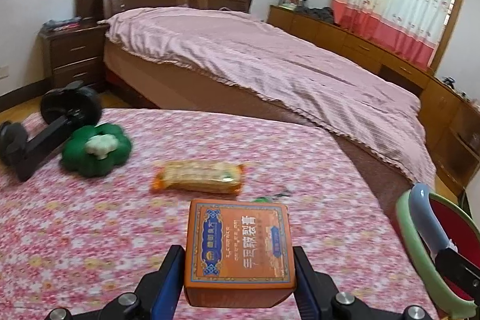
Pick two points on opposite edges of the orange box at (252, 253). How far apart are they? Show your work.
Actual size: about 4.6 cm
Endpoints: (186, 252), (293, 254)
Size in pixels = sqrt((293 - 186)^2 + (254 - 252)^2) = 107 px
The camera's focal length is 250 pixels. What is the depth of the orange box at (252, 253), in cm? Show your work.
Depth = focal length * actual size / size in pixels = 250 * 4.6 / 107 = 10.7 cm
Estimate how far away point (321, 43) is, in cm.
264.2
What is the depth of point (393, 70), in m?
2.27
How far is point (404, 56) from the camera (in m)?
2.31
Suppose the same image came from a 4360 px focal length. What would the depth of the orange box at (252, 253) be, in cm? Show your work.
Depth = focal length * actual size / size in pixels = 4360 * 4.6 / 107 = 187.4 cm
